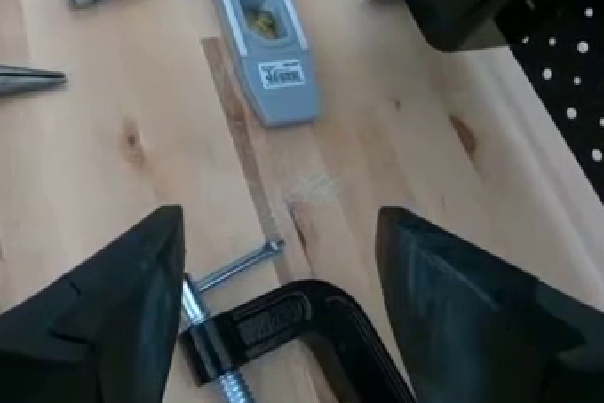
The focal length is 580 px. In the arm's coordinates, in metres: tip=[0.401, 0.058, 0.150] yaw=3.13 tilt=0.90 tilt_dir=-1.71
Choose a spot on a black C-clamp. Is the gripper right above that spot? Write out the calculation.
Black C-clamp: pixel (270, 336)
Spot straight below the gripper: (202, 349)
Error right in the image ≈ 0.029 m
Error up in the image ≈ 0.007 m
Image right, in the arm's axes = (cos(yaw), sin(yaw)) = (cos(3.13), sin(3.13)) = (-1.000, 0.012)
Image up, in the arm's axes = (-sin(yaw), cos(yaw)) = (-0.012, -1.000)
Move = error right * image right + error up * image up = 0.029 * (-1.000, 0.012) + 0.007 * (-0.012, -1.000) = (-0.029, -0.007) m
Goal = tip + move = (0.401, 0.058) + (-0.029, -0.007) = (0.372, 0.051) m
Distance to move = sqrt((-0.029)^2 + (-0.007)^2) = 0.030 m
Lined up (within 0.02 m)? 0.030 >= 0.02, so no
